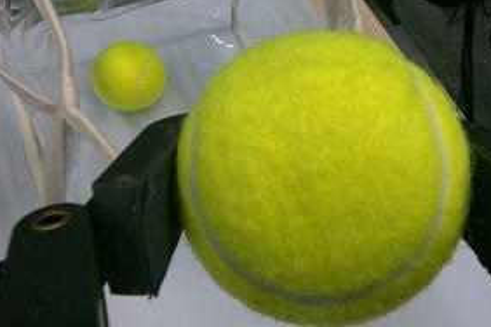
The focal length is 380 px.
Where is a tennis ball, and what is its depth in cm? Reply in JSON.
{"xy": [324, 159], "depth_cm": 6.9}
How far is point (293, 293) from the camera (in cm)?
7.0
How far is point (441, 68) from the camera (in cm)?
140.8
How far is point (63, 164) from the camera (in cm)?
18.2
